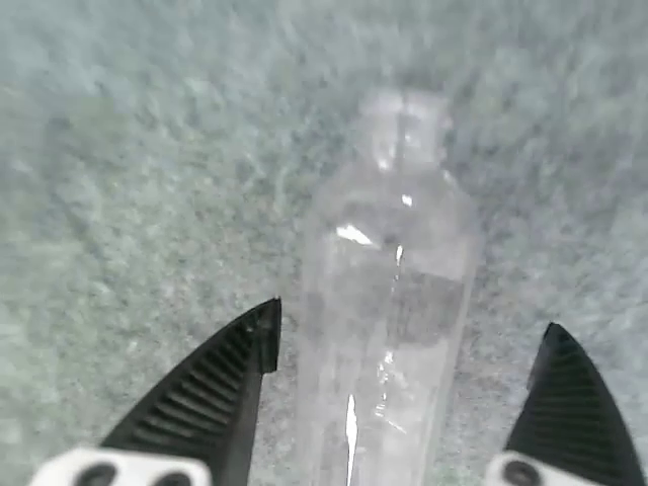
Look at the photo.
Comparing the spot at (342, 383) and the grey carpet near (122, 153), the more distant object is the spot at (342, 383).
Ranking the spot at (462, 303) and the spot at (398, 47) by depth, the farther comes out as the spot at (462, 303).
The estimated depth of the spot at (89, 397) from the camera is 16.0 cm.
In the real scene, the spot at (462, 303) and the grey carpet near (122, 153) are separated by 10.9 cm, point to point.
The distance from the spot at (398, 47) to the spot at (89, 397) is 14.9 cm.
The spot at (471, 72) appears at a camera distance of 11.6 cm.
The real-world distance between the spot at (471, 72) and the spot at (342, 383) is approximately 10.2 cm.
